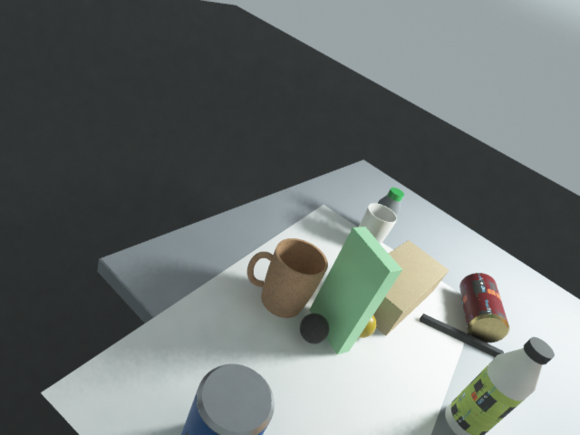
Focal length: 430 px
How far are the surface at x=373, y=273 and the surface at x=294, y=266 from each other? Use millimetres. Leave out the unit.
159
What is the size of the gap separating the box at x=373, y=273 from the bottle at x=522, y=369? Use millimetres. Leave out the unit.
154
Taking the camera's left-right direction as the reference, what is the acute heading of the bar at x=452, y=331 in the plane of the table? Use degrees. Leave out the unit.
17
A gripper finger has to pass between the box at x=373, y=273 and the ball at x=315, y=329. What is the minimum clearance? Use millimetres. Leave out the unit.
5
